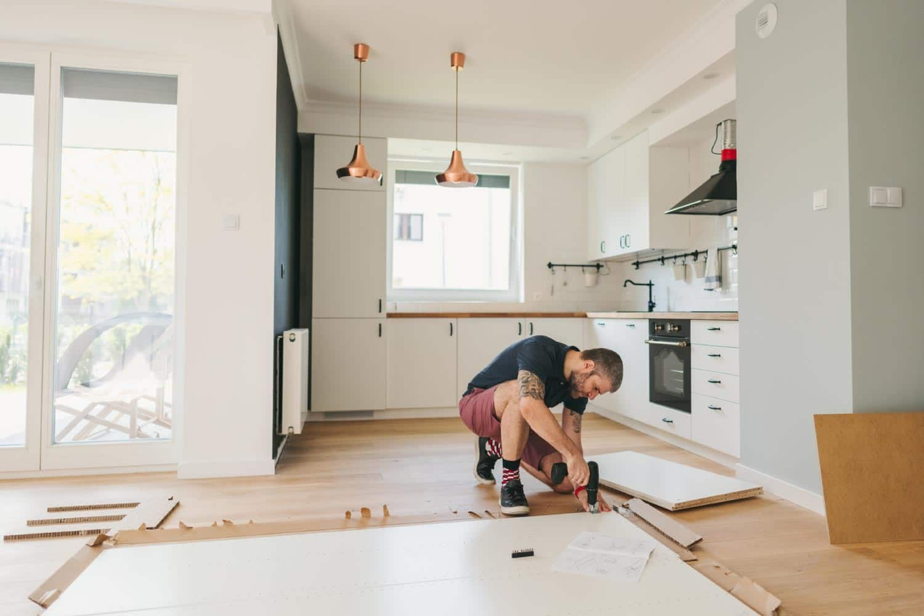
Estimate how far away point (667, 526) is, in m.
2.188
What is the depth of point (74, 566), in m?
1.737
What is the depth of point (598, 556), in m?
1.839
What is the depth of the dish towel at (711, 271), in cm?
418.0
